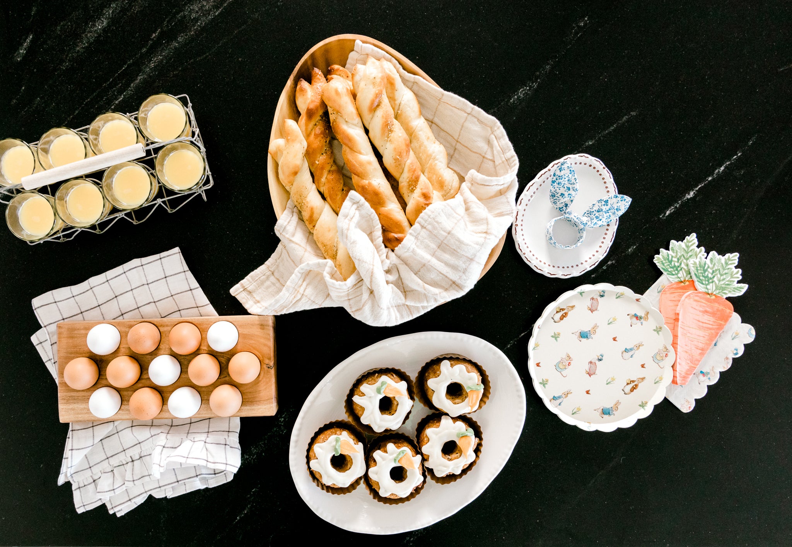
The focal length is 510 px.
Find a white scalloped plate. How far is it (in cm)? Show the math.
Pixel: (433, 495)
Edge pixels: (302, 496), (516, 371)
Span in the image = √((516 - 302)² + (496 - 371)²) = 248 px
Real span ≈ 36.7 cm
Distance from the camera = focal length × real span / span in the image = 510 × 36.7 / 248 = 75.5 cm
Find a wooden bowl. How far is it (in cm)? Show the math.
Pixel: (288, 105)
Edge pixels: (300, 60), (478, 276)
Span in the image = √((478 - 300)² + (276 - 60)²) = 280 px
Real span ≈ 36.4 cm
Distance from the camera = focal length × real span / span in the image = 510 × 36.4 / 280 = 66.3 cm
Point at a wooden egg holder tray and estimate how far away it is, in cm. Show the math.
Pixel: (248, 342)
Edge pixels: (58, 370), (275, 361)
Span in the image = √((275 - 58)² + (370 - 361)²) = 217 px
Real span ≈ 30.0 cm
Distance from the camera = focal length × real span / span in the image = 510 × 30.0 / 217 = 70.5 cm
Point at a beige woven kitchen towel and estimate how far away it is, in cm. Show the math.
Pixel: (426, 243)
Edge pixels: (267, 314), (509, 143)
Span in the image = √((509 - 267)² + (314 - 143)²) = 296 px
Real span ≈ 36.9 cm
Distance from the camera = focal length × real span / span in the image = 510 × 36.9 / 296 = 63.6 cm
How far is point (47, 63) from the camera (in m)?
0.733
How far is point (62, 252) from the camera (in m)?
0.742
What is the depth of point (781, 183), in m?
0.805
